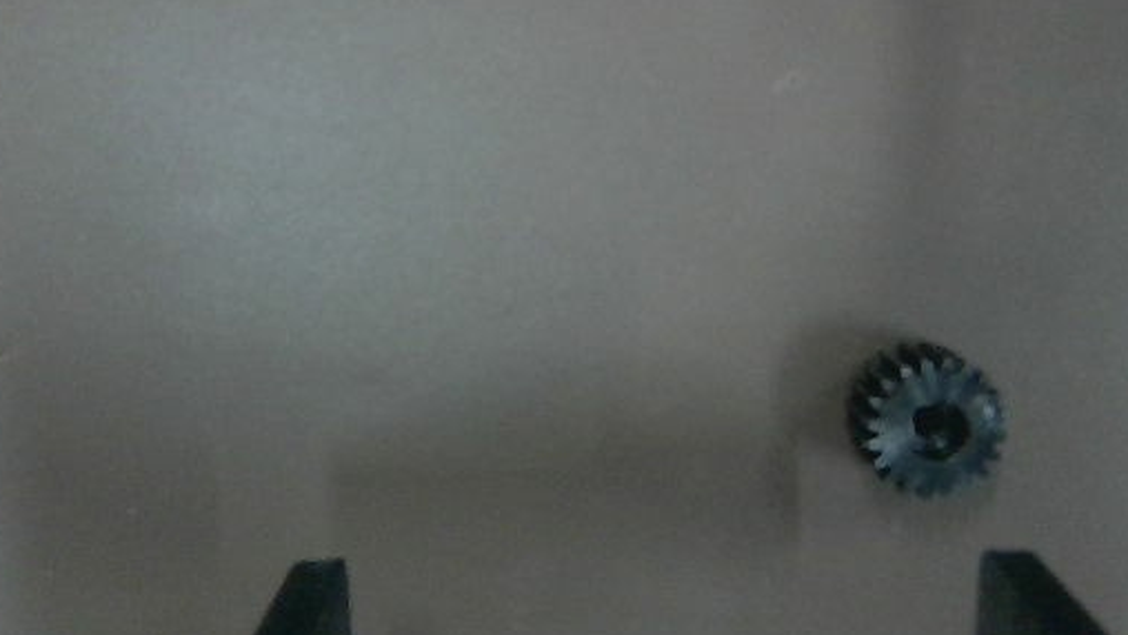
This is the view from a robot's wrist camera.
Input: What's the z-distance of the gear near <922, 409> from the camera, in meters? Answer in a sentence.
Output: The estimated depth of the gear near <922, 409> from the camera is 0.157 meters.
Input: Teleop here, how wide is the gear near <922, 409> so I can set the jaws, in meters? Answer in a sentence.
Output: The gear near <922, 409> has a width of 0.023 meters.
